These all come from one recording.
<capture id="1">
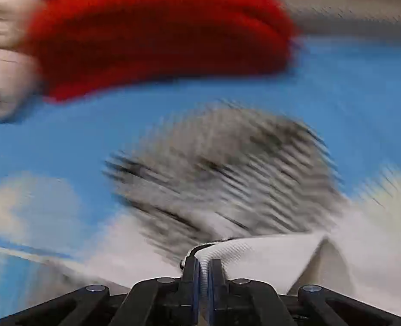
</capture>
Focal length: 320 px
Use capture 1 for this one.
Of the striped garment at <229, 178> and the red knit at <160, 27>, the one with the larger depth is the red knit.
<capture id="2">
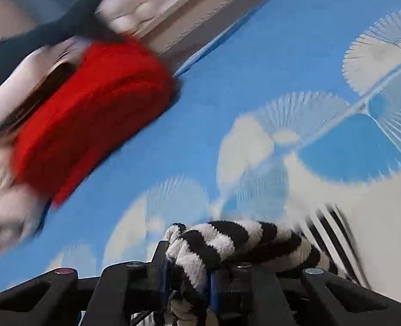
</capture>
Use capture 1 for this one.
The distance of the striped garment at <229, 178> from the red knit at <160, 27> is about 0.332 m.
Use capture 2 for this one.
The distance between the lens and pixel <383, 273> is 0.297 m.
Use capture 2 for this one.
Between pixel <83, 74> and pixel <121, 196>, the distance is 0.402 m.
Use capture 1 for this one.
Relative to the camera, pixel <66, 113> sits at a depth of 0.649 m.
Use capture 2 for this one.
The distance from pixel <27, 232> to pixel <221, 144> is 0.801 m.
